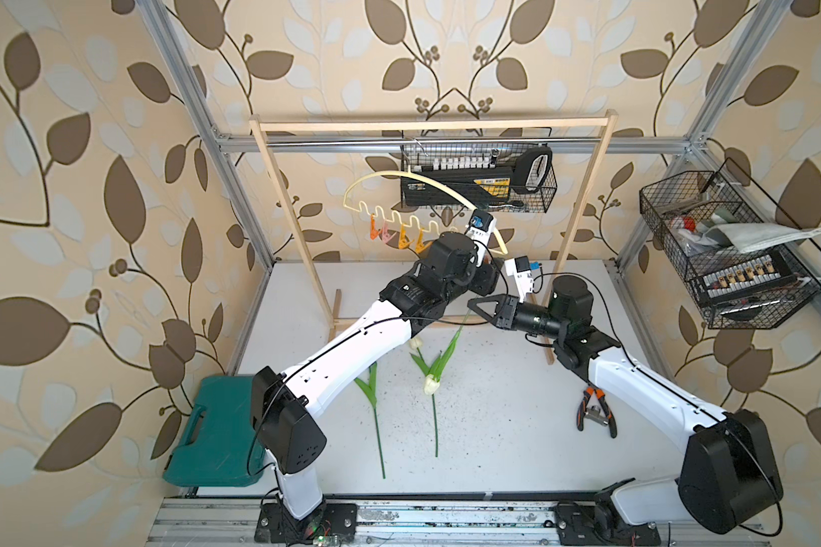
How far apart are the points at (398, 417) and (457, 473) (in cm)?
18.7
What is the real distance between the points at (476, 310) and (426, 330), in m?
0.200
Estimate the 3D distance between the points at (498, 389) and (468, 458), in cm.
20.3
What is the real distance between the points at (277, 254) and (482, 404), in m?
0.838
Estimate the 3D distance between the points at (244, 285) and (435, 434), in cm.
69.4
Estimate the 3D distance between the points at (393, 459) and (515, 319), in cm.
43.0
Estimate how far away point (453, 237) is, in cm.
55.5
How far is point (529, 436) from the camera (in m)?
0.874
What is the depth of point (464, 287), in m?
0.621
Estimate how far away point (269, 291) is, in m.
1.180
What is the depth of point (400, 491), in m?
0.803
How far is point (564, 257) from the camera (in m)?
0.855
